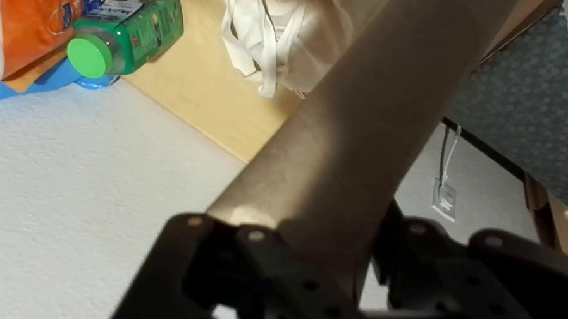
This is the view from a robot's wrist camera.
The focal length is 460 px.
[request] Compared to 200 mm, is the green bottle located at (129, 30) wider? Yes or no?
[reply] No.
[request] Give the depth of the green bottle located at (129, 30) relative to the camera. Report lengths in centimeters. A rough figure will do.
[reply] The green bottle located at (129, 30) sits about 63 cm away.
